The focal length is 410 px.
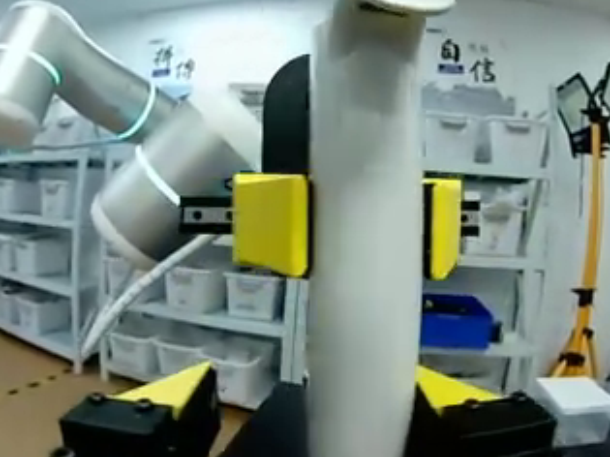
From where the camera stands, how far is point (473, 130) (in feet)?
5.782

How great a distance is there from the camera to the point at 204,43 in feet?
8.596

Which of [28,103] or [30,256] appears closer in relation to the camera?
[28,103]

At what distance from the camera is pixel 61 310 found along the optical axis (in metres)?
2.557

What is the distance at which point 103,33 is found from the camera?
285.9 cm

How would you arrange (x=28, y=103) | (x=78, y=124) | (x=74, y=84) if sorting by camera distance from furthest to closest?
1. (x=78, y=124)
2. (x=74, y=84)
3. (x=28, y=103)

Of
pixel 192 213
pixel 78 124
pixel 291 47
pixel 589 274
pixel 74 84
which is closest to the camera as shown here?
pixel 192 213

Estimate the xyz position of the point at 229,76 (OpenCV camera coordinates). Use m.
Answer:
(-0.506, -1.011, 2.564)

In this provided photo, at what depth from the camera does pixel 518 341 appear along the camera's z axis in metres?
1.736

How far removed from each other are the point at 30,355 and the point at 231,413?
5.020 feet

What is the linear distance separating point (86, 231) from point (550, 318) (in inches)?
113.63

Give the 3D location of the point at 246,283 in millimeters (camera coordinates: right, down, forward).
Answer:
(-288, 273, 2005)

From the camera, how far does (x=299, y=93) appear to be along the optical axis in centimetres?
18.7

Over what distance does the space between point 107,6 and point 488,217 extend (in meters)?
3.093

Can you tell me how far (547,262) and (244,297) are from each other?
147.6 cm

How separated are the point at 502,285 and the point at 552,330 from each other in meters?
0.431

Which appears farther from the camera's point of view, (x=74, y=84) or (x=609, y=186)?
(x=609, y=186)

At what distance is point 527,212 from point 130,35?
3.081 metres

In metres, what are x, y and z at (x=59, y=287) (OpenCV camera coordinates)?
(-1.578, 0.384, 2.268)

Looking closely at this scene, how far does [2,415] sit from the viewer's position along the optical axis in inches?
56.86

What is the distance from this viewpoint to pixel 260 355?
6.795ft

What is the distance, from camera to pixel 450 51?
2.239 m

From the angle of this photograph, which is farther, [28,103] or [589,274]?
[589,274]
